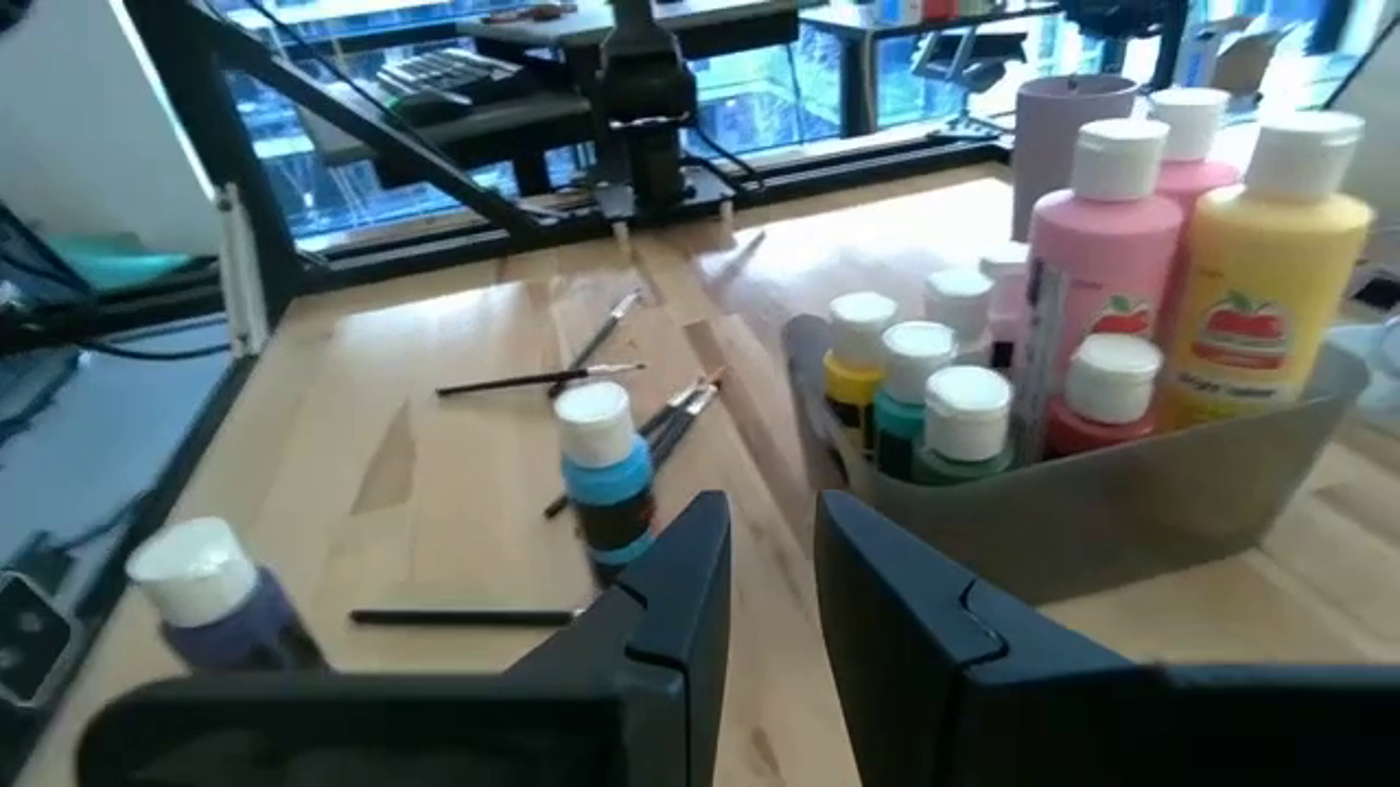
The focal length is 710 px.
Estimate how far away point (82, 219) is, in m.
3.021
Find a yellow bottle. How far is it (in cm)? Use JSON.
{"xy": [1276, 239], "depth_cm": 23.2}
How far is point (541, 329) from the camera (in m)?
0.539
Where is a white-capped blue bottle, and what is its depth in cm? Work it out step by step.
Location: (604, 462)
Edges: (565, 489), (653, 473)
Apparent span = sqrt((653 - 565)^2 + (489 - 473)^2) = 89 px
Physical span ≈ 3.4 cm
Depth = focal length * physical span / apparent span = 710 * 3.4 / 89 = 27.1 cm
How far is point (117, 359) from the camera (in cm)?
59.1
